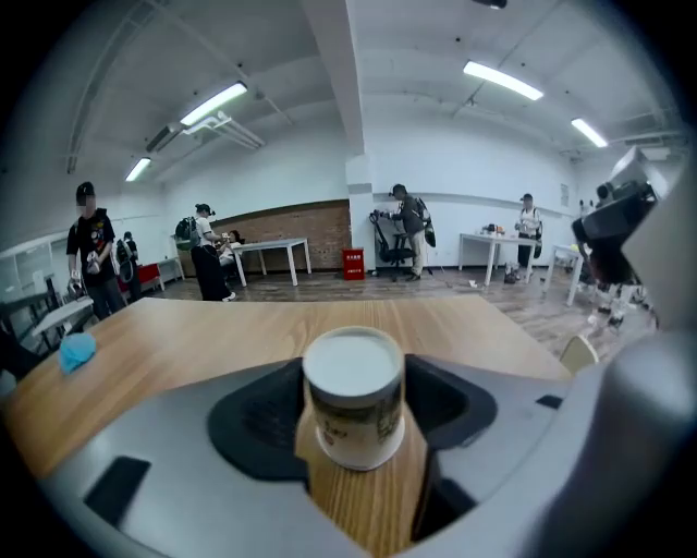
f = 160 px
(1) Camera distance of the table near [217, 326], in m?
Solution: 0.29m
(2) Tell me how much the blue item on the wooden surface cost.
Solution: I can't tell its price from the photo.
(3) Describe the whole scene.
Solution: A wide-angle view shows a large room with white walls, a partly brick wall and bright ceiling lights. Several people, some wearing backpacks, stand near white tables around the room. In the foreground, a gripper is positioned over a wooden tabletop.
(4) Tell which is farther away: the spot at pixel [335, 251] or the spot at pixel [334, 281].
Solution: The spot at pixel [335, 251]
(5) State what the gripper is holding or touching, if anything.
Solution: The gripper is holding a cylindrical container with a pale lid between its black jaws.
